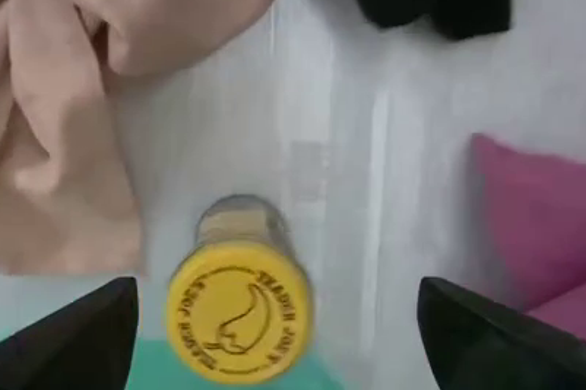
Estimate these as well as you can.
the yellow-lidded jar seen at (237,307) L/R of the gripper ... left
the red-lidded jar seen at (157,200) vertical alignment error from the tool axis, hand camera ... not in frame
